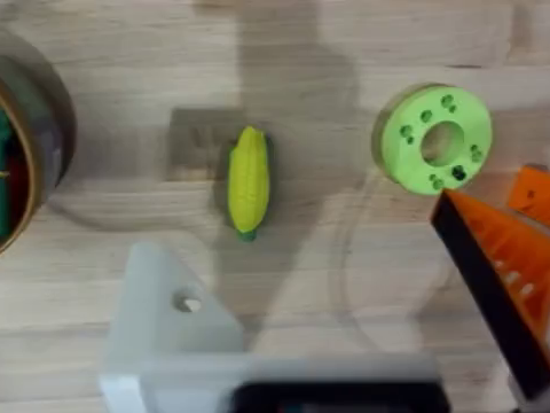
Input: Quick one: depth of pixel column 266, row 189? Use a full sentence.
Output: The distance from the camera to pixel column 266, row 189 is 32.8 cm.
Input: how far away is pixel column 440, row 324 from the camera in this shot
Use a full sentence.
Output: The distance from the camera to pixel column 440, row 324 is 41.6 cm.
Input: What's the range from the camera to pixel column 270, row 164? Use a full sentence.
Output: Pixel column 270, row 164 is at a depth of 35.4 cm.
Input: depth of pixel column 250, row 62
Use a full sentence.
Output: The range from the camera to pixel column 250, row 62 is 33.5 cm.
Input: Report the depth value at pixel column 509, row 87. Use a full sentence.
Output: Seen from the camera, pixel column 509, row 87 lies at a depth of 37.9 cm.
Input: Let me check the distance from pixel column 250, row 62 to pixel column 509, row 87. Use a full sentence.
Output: The distance from pixel column 250, row 62 to pixel column 509, row 87 is 22.5 cm.
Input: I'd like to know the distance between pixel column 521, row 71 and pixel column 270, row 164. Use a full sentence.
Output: The vector from pixel column 521, row 71 to pixel column 270, row 164 has a length of 23.0 cm.
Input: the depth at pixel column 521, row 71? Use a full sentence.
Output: Pixel column 521, row 71 is at a depth of 37.8 cm.
